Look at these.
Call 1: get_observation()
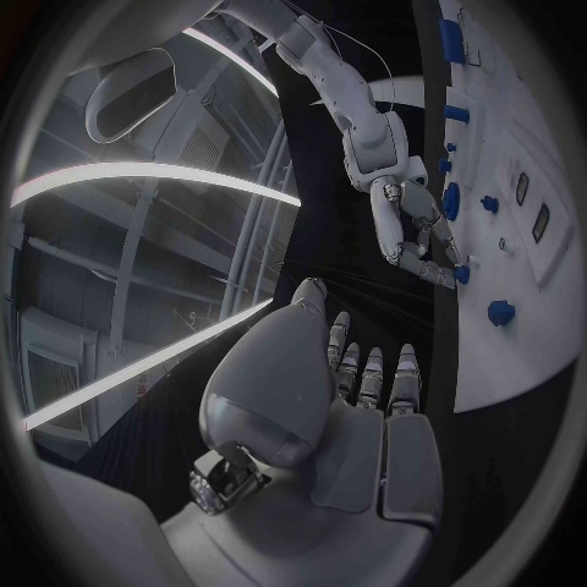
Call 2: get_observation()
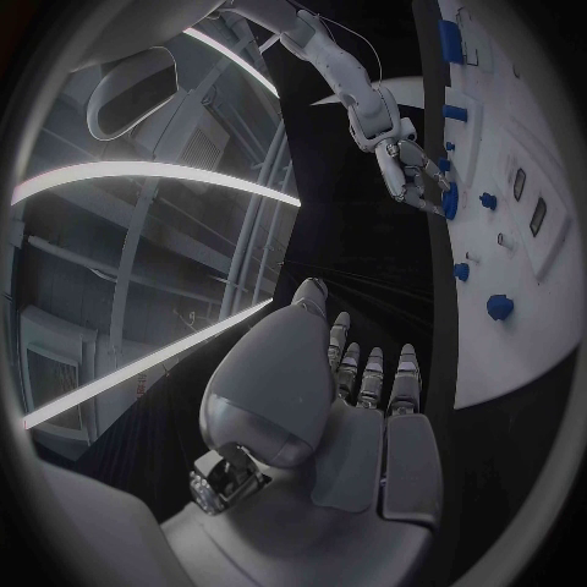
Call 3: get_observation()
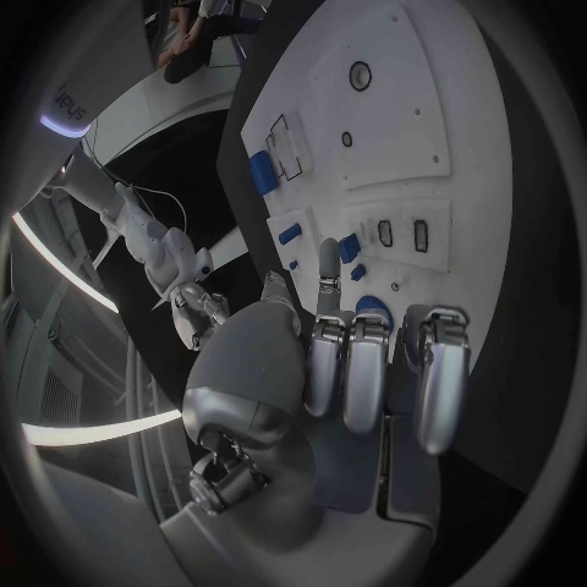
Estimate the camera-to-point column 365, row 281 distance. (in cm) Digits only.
21
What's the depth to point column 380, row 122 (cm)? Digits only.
9
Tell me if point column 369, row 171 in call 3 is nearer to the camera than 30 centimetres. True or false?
true
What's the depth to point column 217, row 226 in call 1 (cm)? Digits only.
215
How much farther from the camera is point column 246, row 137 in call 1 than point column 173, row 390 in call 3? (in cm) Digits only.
118
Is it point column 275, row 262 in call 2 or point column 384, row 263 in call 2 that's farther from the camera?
point column 275, row 262 in call 2
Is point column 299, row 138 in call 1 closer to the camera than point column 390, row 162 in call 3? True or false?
false
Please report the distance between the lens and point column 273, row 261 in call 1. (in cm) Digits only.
282
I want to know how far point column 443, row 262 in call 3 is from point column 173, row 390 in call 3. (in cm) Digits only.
177
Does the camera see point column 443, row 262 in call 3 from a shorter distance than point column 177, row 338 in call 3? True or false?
true
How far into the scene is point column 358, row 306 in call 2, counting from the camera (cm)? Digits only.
104
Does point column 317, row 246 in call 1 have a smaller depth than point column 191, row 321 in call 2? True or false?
true
